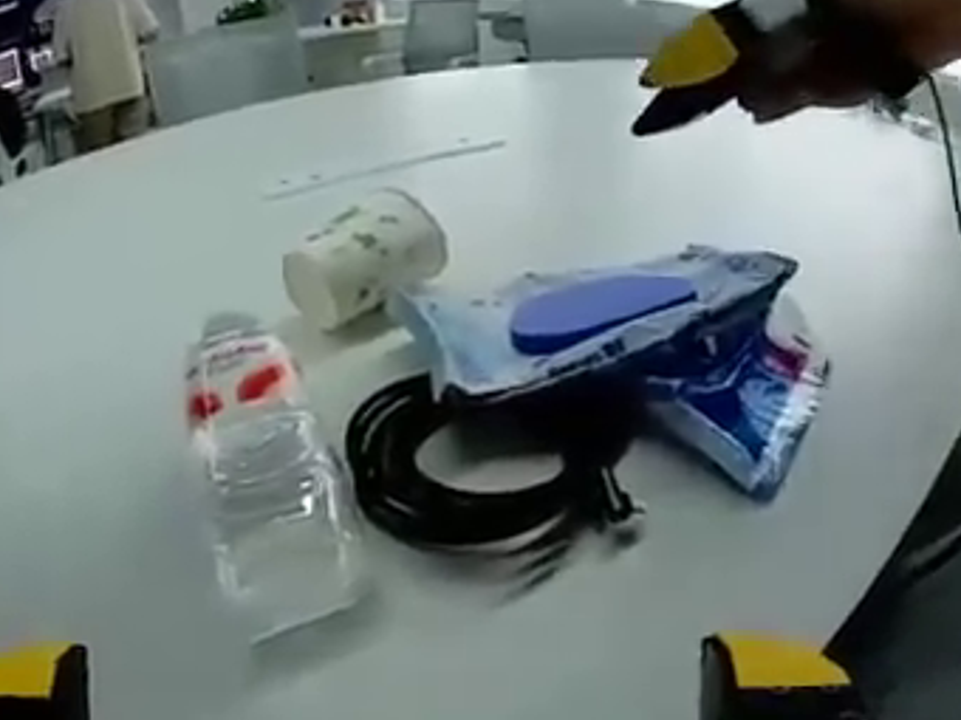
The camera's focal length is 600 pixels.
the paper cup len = 98 millimetres.
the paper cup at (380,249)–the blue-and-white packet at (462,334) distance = 78 millimetres.
